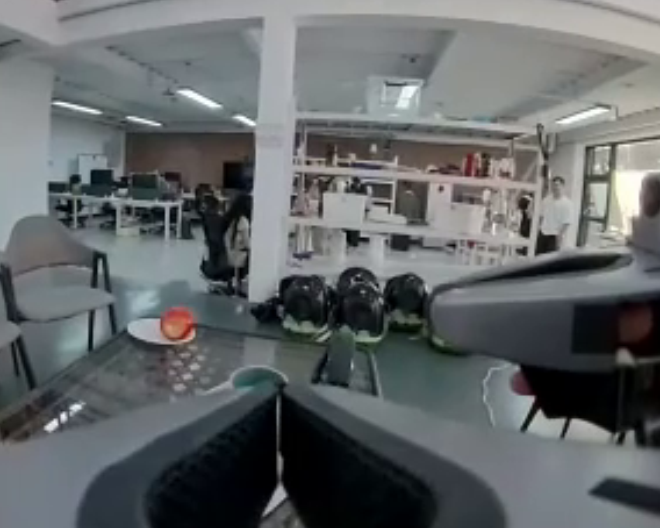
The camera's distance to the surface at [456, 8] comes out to 2.16m.
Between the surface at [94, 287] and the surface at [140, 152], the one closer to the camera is the surface at [94, 287].
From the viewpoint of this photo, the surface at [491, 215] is 2.65m away.
